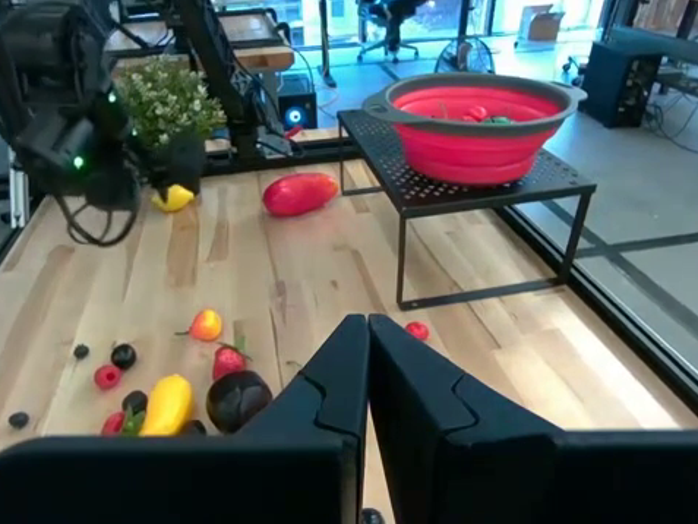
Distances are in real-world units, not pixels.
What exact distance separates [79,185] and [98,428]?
23.7 centimetres

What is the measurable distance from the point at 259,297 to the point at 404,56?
4090 mm

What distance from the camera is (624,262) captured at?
6.529 feet

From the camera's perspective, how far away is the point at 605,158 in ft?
9.283

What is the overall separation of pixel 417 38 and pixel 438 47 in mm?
191

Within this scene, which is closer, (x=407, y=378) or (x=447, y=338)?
(x=407, y=378)

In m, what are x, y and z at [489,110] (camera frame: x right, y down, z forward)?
(0.168, -0.181, 0.576)

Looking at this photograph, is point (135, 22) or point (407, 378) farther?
point (135, 22)

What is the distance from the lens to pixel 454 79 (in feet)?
1.943

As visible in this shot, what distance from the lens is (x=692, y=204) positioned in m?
2.374

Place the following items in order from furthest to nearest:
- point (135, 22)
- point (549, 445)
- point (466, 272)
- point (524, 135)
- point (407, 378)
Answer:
point (135, 22)
point (466, 272)
point (524, 135)
point (407, 378)
point (549, 445)

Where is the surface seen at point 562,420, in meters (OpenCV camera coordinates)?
(0.188, 0.140, 0.427)

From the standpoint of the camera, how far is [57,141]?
1.421 ft

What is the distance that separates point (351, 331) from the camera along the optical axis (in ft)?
0.311

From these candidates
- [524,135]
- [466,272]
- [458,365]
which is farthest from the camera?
[466,272]

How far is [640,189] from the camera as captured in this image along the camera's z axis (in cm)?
251.2

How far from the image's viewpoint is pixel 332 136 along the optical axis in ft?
3.146

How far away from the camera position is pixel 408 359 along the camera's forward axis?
8.1 centimetres

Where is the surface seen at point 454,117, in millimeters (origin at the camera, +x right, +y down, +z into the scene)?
(128, -176, 585)

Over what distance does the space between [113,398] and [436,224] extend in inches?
18.99

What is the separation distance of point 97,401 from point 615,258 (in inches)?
81.87

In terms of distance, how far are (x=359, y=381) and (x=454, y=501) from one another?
0.87 inches
